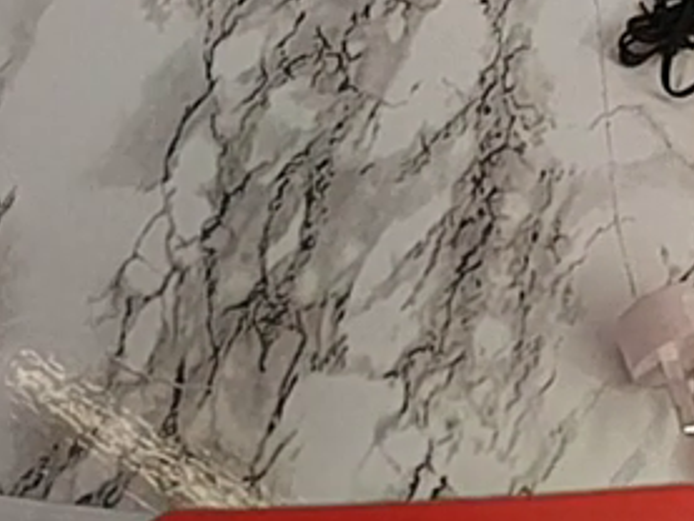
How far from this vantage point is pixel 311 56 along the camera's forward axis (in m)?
0.26

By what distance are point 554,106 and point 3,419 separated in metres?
0.19

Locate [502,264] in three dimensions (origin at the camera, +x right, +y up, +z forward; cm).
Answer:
(4.5, -0.1, 24.3)

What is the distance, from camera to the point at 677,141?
0.27 metres

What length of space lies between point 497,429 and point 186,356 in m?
0.09

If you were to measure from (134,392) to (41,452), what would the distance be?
30mm

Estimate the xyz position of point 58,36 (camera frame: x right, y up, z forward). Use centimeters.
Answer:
(-9.4, 7.4, 26.0)

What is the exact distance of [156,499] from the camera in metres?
0.21

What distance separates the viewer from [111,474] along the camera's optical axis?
0.695 ft

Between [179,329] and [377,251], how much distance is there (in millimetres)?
60

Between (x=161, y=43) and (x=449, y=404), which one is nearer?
(x=449, y=404)

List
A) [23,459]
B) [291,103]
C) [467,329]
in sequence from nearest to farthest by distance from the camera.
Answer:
[23,459], [467,329], [291,103]

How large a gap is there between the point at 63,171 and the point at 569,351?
157mm

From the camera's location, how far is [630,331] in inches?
8.63

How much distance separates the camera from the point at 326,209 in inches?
9.64

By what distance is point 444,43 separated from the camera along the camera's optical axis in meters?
0.27

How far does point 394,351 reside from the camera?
0.23 m

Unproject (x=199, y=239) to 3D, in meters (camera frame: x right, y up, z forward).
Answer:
(-0.042, 0.006, 0.238)

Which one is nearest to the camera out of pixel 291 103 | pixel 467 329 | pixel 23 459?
pixel 23 459

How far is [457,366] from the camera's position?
0.23m

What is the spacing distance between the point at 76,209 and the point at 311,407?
89mm

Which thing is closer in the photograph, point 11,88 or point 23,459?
point 23,459

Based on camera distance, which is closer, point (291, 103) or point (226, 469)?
point (226, 469)
